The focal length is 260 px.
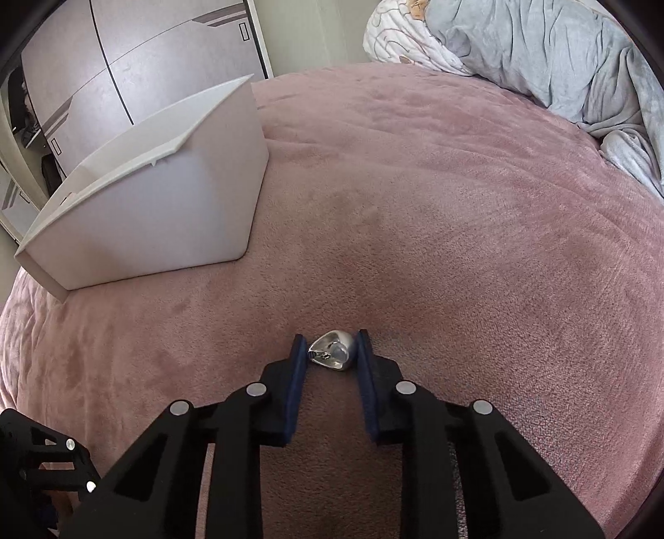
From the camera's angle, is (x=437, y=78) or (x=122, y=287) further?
(x=437, y=78)

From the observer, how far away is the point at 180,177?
0.352ft

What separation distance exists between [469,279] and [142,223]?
0.634ft

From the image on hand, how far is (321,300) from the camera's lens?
128 mm

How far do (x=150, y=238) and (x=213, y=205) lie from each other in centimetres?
5.8

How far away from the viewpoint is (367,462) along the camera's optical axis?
0.247ft

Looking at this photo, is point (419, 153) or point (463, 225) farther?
point (419, 153)

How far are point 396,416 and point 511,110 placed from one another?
1.791 ft

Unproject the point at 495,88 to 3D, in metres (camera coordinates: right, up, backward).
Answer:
(0.423, 0.484, -0.418)

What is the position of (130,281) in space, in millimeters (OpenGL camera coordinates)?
(-175, -5, -171)

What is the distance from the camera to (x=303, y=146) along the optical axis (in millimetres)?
259

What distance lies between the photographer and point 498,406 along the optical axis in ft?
0.243

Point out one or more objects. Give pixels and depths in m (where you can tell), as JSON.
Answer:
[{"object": "grey duvet", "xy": [560, 62]}, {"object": "white storage box", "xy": [166, 199], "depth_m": 0.116}, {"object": "small silver ring", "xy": [332, 355]}]

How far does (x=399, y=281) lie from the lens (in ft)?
0.411

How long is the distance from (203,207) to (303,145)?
0.175 metres

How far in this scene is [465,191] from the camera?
16.4cm

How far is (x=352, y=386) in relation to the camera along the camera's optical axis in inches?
3.83

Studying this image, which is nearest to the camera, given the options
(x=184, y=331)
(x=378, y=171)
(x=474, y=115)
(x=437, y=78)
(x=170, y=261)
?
(x=184, y=331)
